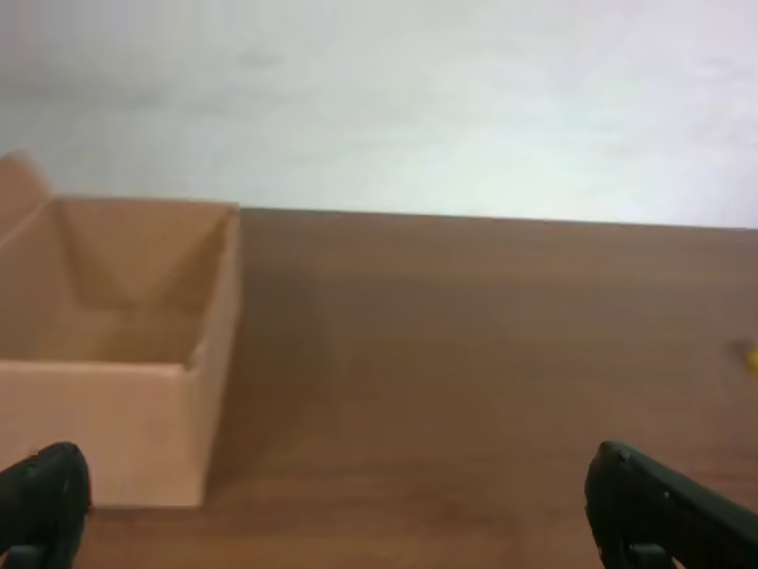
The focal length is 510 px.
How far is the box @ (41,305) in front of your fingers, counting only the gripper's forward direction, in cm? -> 25.7 cm
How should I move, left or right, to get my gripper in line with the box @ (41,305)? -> Left
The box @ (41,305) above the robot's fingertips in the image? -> Yes
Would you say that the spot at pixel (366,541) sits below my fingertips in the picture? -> Yes
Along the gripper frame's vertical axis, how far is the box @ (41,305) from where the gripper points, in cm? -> Down 10.5 cm
